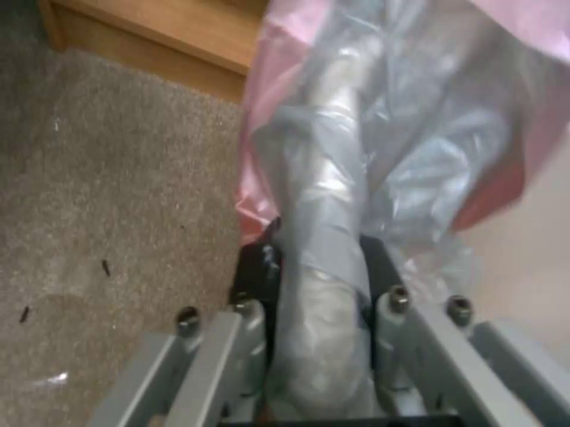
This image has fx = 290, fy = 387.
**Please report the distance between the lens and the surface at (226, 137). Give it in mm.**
It's 437 millimeters away.

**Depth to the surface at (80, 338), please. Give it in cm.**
Somewhere near 29.3 centimeters.

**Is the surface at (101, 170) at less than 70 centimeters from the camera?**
yes

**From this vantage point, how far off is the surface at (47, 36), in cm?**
Roughly 38.9 centimeters.

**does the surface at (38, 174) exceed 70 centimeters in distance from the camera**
no

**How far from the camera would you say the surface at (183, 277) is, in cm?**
Estimated at 34.9 centimeters.

